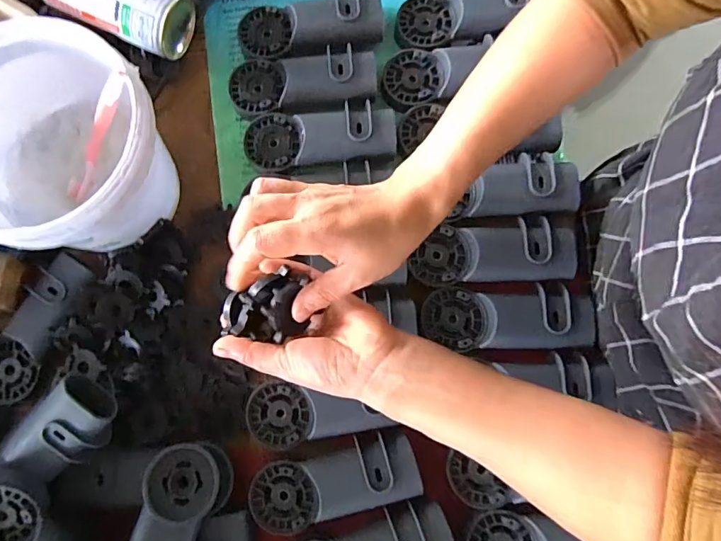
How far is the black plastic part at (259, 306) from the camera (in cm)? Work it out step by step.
Edge pixels: (220, 325), (306, 325)
Actual size ≈ 6.2 cm
Size in pixels = 306 - 220 = 86 px
Focal length ≈ 460 px
Distance = focal length × actual size / size in pixels = 460 × 6.2 / 86 = 33.2 cm
